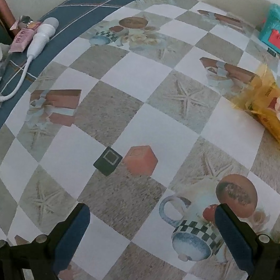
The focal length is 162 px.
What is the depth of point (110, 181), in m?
0.151
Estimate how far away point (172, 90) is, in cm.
16.9
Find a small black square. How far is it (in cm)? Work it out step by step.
Position in the image: (107, 161)
Edges: (100, 172), (116, 152)
Size in pixels = sqrt((116 - 100)**2 + (172 - 152)**2) = 26 px
Real size ~ 2.5 cm
Depth = focal length * real size / size in pixels = 162 * 2.5 / 26 = 15.6 cm
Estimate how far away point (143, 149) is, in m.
0.156
